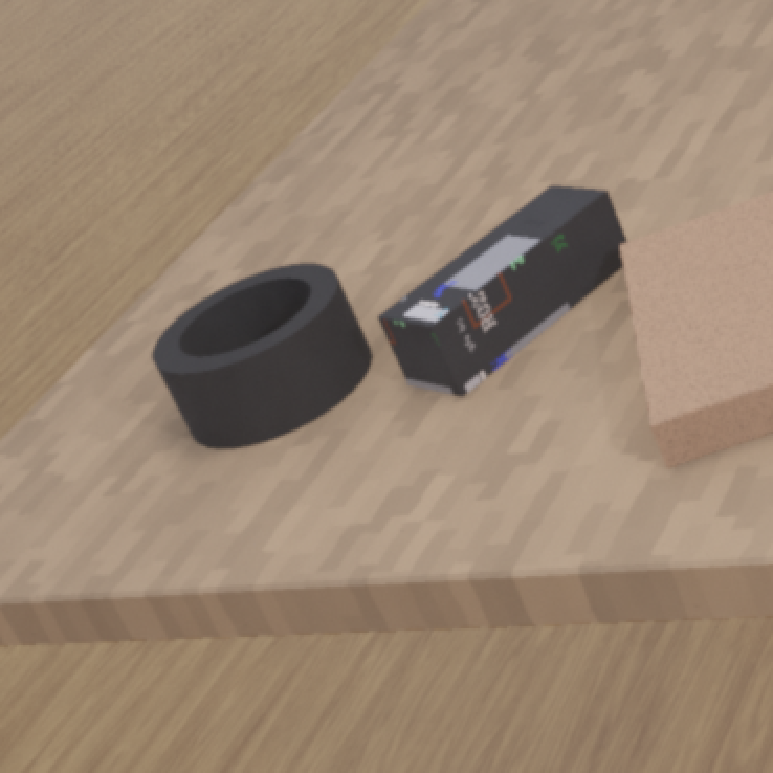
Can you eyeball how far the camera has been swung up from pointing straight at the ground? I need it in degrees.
65

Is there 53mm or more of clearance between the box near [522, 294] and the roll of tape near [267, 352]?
No

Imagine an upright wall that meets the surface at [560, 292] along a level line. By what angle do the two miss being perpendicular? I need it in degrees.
90

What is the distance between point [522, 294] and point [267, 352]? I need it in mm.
133

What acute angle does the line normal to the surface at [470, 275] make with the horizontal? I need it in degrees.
90

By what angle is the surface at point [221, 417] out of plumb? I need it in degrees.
0

